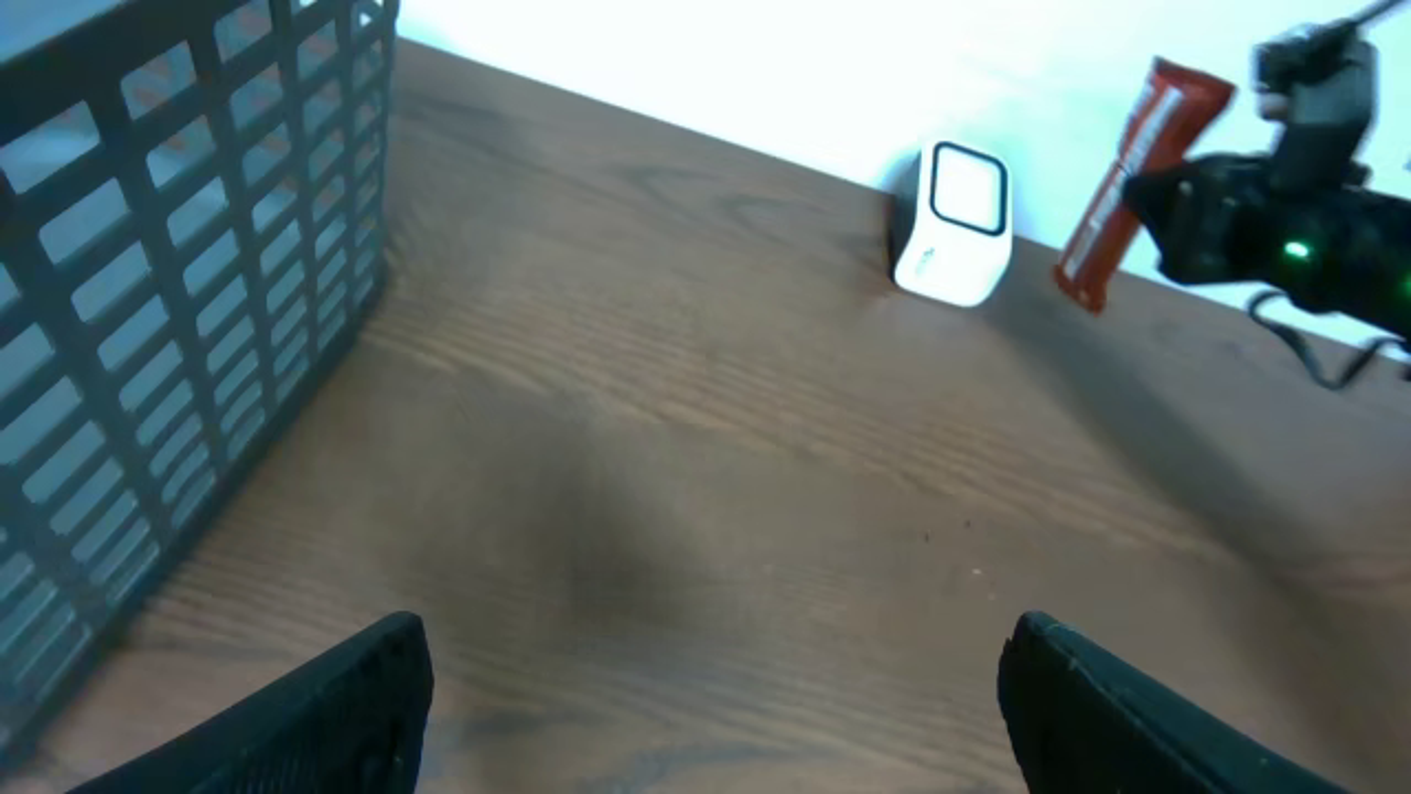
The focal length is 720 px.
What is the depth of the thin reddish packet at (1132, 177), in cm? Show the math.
Real span ≈ 16.0 cm
Opposite edges: (1064, 290), (1197, 72)
Apparent span = √((1197 - 1064)² + (290 - 72)²) = 255 px
Depth = focal length · real span / apparent span = 720 · 16.0 / 255 = 45.2 cm
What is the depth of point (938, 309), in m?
0.624
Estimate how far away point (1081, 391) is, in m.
0.612
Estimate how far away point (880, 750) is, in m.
0.378
